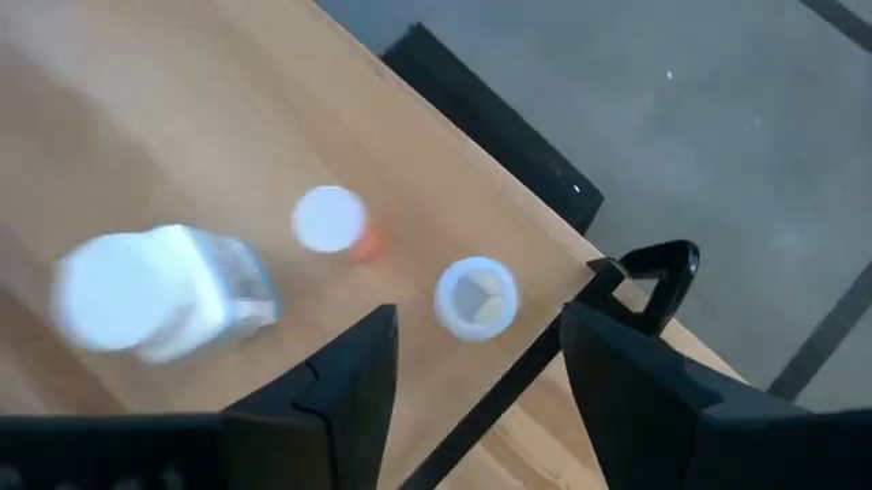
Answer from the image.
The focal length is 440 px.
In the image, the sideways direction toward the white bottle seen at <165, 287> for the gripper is left.
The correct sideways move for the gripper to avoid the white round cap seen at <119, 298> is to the right.
